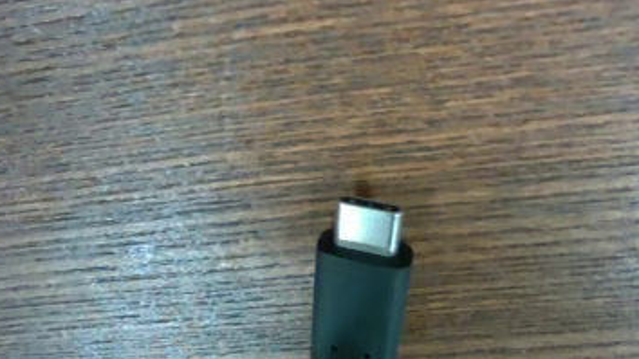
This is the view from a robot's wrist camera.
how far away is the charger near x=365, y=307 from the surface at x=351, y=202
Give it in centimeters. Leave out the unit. 1.5
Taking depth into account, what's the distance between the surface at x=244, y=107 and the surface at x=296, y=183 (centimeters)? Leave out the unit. 1.2
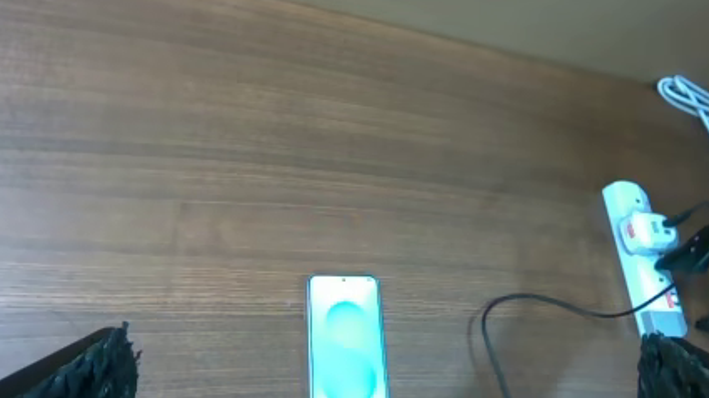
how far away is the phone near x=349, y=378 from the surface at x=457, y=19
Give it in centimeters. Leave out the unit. 47.9
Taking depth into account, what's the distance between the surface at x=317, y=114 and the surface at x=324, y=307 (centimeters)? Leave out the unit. 22.1
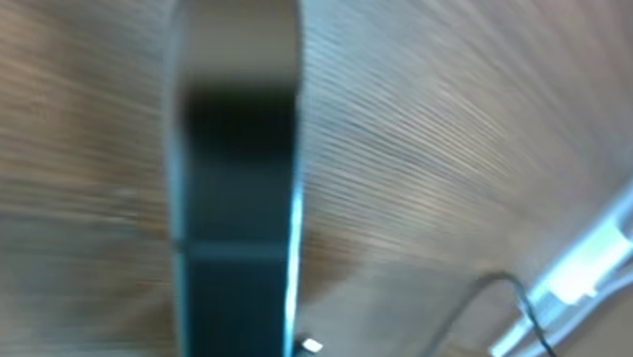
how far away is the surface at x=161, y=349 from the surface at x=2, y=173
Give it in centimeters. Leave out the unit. 11.3
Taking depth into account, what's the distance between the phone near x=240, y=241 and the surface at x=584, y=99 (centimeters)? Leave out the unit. 29.8
